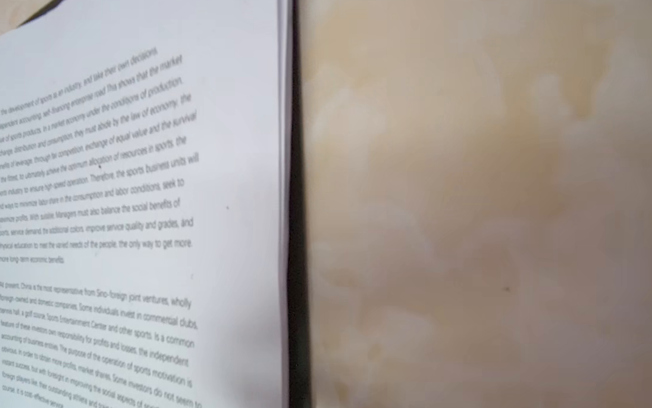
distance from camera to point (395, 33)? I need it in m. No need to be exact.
0.11m
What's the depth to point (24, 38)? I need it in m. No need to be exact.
0.19m
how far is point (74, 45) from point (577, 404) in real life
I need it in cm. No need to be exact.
21cm
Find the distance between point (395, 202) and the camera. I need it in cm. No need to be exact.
11cm
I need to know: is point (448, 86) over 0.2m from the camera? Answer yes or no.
no
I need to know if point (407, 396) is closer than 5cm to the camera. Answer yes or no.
no
